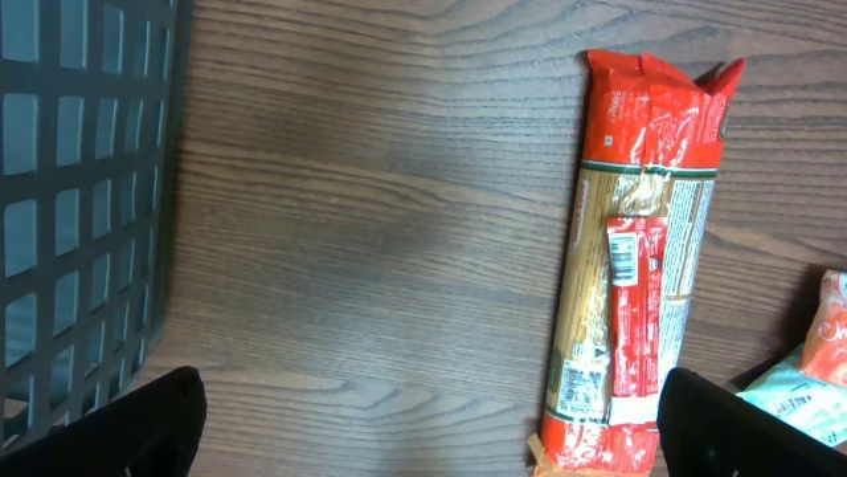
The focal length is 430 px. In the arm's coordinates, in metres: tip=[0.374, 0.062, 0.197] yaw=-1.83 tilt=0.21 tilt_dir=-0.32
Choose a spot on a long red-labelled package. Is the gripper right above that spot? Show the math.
Long red-labelled package: pixel (657, 114)
Spot straight below the gripper: (419, 215)
Offset right in the picture ≈ 0.136 m
Offset up in the picture ≈ 0.067 m
Picture right, in the arm's axes = (cos(yaw), sin(yaw)) = (cos(-1.83), sin(-1.83)) = (-0.256, -0.967)
Picture up, in the arm's axes = (-sin(yaw), cos(yaw)) = (0.967, -0.256)
Move = offset right × picture right + offset up × picture up = 0.136 × (-0.256, -0.967) + 0.067 × (0.967, -0.256) = (0.030, -0.149) m
New position = tip + move = (0.374, 0.062) + (0.030, -0.149) = (0.404, -0.087) m
Length of the move = √(0.030² + (-0.149)²) = 0.152 m
Lined up (within 0.02 m)? 0.152 ≥ 0.02, so no
